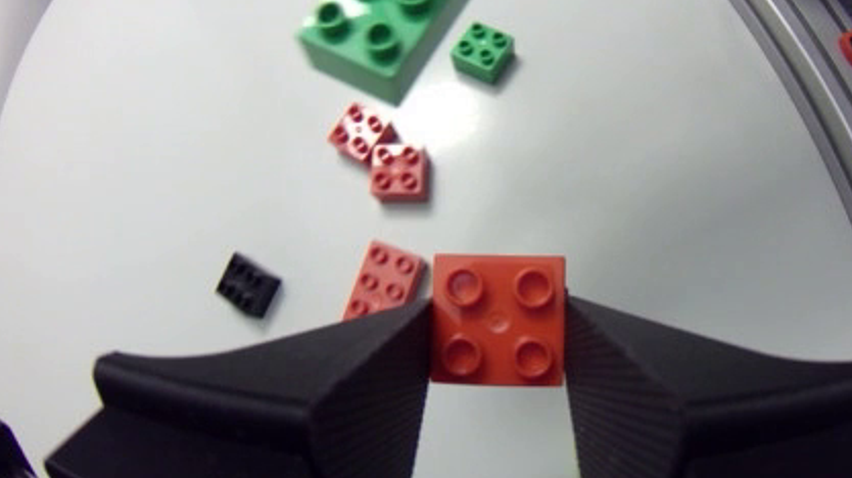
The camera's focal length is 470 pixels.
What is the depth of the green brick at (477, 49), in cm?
31.0
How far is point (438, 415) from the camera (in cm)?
24.0
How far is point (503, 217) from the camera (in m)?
0.276
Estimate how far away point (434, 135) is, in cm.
29.6
